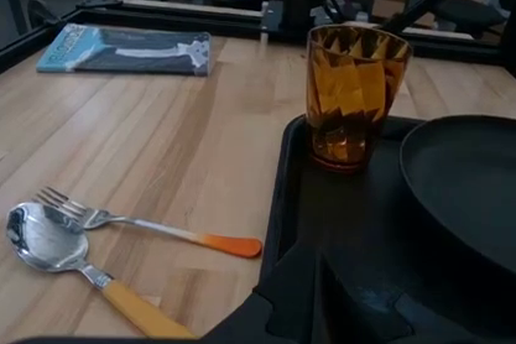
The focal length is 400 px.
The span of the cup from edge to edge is 0.07 m.
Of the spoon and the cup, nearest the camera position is the spoon.
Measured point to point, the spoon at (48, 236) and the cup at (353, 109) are 0.25 m apart.
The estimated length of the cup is 0.13 m.
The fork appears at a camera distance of 0.30 m.
